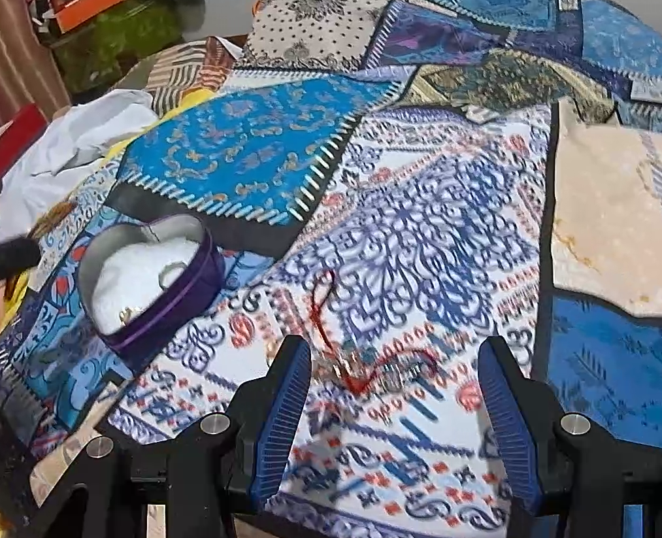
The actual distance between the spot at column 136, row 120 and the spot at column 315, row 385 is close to 0.87 metres.
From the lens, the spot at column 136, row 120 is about 0.80 metres away.
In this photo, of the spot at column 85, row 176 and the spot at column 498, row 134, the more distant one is the spot at column 85, row 176.
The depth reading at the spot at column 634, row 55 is 0.44 metres.
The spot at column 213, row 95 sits 0.58 metres from the camera.
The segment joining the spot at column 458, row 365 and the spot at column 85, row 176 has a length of 0.75 metres.
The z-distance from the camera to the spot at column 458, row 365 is 0.16 metres.
